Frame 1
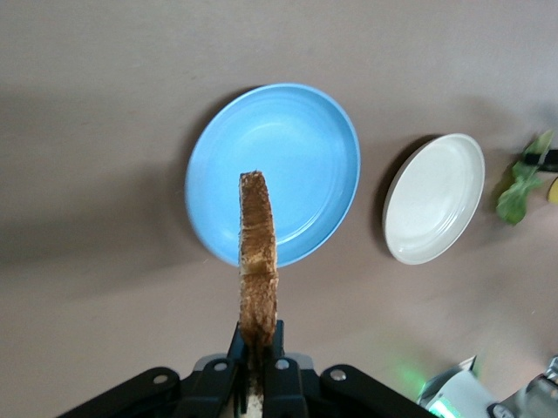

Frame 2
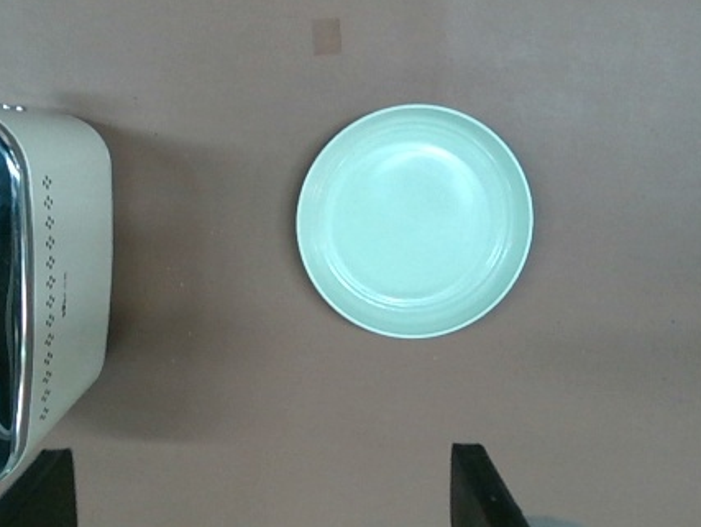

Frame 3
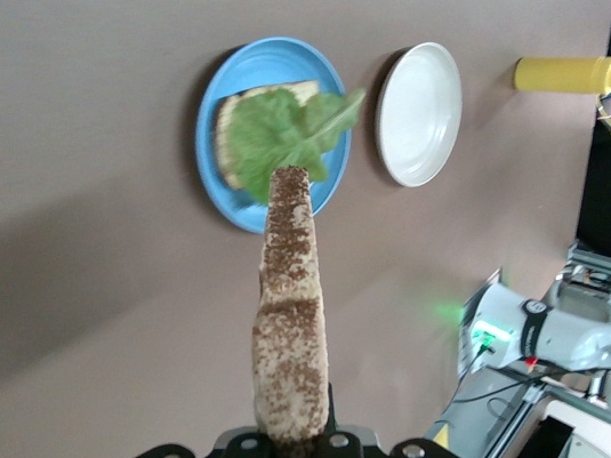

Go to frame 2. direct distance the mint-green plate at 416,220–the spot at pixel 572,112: 163 millimetres.
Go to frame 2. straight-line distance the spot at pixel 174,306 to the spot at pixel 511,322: 302 millimetres.
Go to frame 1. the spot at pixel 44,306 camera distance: 311 millimetres.
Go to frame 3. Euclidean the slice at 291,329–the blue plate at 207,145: 333 millimetres.
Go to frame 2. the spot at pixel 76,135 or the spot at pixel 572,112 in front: The spot at pixel 76,135.
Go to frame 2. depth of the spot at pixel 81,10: 510 millimetres.
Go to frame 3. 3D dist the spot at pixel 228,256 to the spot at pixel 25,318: 194 millimetres.
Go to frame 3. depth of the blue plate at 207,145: 428 millimetres.
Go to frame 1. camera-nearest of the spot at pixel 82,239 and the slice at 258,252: The slice at 258,252.
